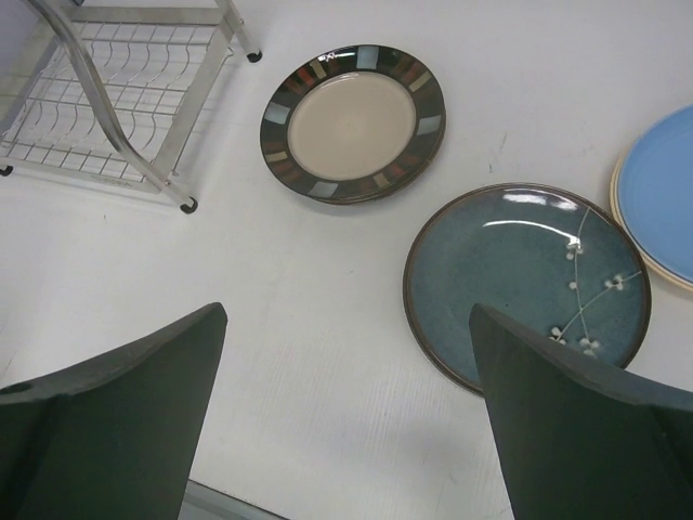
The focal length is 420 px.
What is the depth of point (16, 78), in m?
0.702
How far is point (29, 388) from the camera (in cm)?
7.7
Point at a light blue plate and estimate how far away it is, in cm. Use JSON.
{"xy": [655, 178], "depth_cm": 41.7}
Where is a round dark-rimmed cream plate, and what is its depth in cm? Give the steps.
Location: (352, 127)
Opposite edges: (261, 142), (444, 107)
Span in the image = sqrt((444 - 261)^2 + (142 - 107)^2) = 186 px
Real span: about 22.1 cm
Depth = focal length * real span / span in the image = 420 * 22.1 / 186 = 49.9 cm
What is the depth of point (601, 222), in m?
0.404
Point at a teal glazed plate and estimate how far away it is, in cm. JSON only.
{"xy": [531, 251], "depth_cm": 42.7}
